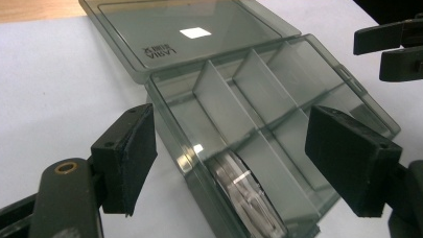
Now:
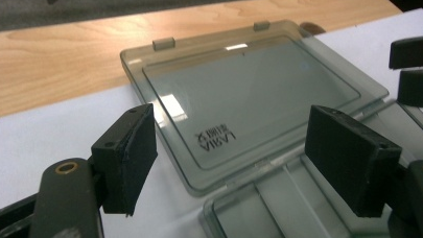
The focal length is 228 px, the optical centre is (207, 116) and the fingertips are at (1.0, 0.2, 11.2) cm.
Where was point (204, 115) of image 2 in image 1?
[150, 38]
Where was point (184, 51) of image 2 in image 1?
out of view
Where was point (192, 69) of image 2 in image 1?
[143, 10]
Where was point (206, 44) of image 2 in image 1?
out of view
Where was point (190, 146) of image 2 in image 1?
[137, 54]
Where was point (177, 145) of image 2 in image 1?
[126, 53]
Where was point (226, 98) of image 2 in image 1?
[171, 32]
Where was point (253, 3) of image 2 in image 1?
out of view
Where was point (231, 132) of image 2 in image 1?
[172, 49]
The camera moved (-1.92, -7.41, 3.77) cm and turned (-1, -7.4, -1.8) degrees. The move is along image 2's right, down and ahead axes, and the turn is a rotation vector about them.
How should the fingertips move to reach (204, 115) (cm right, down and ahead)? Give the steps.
Match in image 1: (150, 38)
Lens distortion: small
With the camera's turn undone = (150, 38) rotated by (1, 7.4, 1.8) degrees = (183, 34)
Shift in y = 34 - 115 = -81 px
Pixels from centre = 34 - 116 = -82 px
Depth = (focal length × move down - pixels from centre × move ahead) / shift = (228 × (-7.41) - (-82) × 3.77) / (-81) = (-1689.48 - (-309.14)) / (-81) = -1380.34 / (-81) = 17.0 cm
Right of the camera = (x - centre x) × depth / focal length = (204 - 207) × 17.0 / 228 = -0.2 cm
Down from the camera = (y - centre y) × depth / focal length = (115 - 116) × 17.0 / 228 = -0.1 cm
From the fingertips = (right, down, depth) - fingertips = (-0.2, -0.1, 17.0) - (1.0, 0.2, 11.2) = (-1.2, -0.3, 5.8) cm
Between the fingers? no
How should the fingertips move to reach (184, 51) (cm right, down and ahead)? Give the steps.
Match in image 1: out of view, so can't triangulate
Estimated depth ≈ 20.9 cm
Right of the camera = (x - centre x) × depth / focal length = (184 - 207) × 20.9 / 228 = -2.1 cm
Down from the camera = (y - centre y) × depth / focal length = (51 - 116) × 20.9 / 228 = -6.0 cm
From the fingertips = (right, down, depth) - fingertips = (-2.1, -6.0, 20.9) - (1.0, 0.2, 11.2) = (-3.1, -6.2, 9.7) cm
Between the fingers? no
